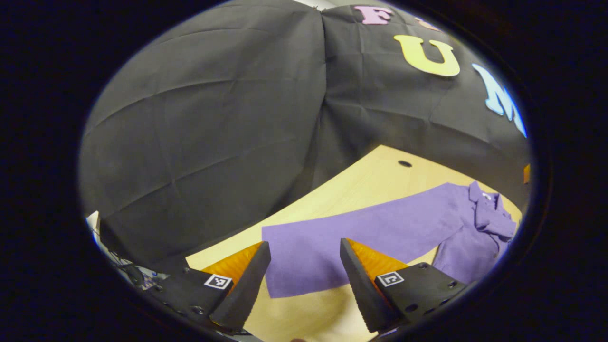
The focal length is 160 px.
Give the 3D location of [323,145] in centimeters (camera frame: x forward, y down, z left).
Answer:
(103.7, -23.2, -14.2)

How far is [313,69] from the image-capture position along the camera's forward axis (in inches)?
29.39

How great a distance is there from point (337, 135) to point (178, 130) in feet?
2.965

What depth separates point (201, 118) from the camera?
456mm

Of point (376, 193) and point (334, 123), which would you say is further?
point (334, 123)

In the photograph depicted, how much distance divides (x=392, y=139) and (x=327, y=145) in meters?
0.456

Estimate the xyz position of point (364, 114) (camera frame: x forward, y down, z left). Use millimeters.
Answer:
(761, -392, -351)

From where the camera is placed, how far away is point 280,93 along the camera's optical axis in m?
0.669

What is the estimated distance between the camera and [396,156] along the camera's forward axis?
0.587 m

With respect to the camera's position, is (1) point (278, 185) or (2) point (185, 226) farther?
(1) point (278, 185)

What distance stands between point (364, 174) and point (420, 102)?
20.96 inches

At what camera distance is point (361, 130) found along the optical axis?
2.685ft

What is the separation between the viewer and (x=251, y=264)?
0.317ft

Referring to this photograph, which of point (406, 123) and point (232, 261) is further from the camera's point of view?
point (406, 123)

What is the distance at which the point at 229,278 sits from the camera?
0.069 meters

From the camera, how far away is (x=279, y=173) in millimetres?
844

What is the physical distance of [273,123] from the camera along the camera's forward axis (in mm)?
714

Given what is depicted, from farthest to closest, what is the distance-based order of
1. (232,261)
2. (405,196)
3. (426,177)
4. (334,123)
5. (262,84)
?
(334,123) > (262,84) > (426,177) > (405,196) > (232,261)

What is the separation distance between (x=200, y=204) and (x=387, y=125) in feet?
3.324

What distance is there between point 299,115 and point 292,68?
33.0 centimetres

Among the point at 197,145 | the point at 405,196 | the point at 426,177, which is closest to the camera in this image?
the point at 405,196

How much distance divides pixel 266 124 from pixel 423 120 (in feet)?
2.517

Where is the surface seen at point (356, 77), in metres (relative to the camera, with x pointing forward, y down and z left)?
(0.689, -0.663, -0.320)
